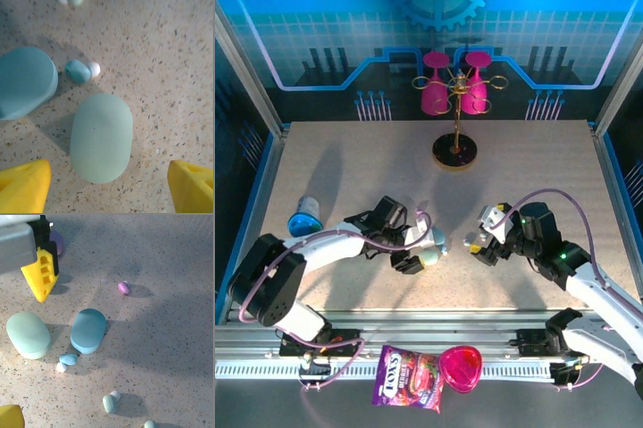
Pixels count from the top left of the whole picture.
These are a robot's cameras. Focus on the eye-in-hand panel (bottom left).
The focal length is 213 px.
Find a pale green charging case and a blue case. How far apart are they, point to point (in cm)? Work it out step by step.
Pale green charging case: pixel (28, 334), depth ≈ 24.4 cm
Blue case: pixel (88, 330), depth ≈ 26.3 cm
Difference in the image plane ≈ 6.6 cm
Depth difference = 26.3 − 24.4 = 1.9 cm
Total distance = √(difference in the image plane² + depth difference²) = √(6.6² + 1.9²) = 6.9 cm
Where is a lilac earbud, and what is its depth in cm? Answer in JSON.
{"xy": [124, 288], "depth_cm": 33.0}
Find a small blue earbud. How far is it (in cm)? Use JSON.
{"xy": [67, 360], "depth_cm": 25.1}
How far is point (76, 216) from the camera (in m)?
0.408
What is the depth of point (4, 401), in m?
0.227
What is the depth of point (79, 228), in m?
0.392
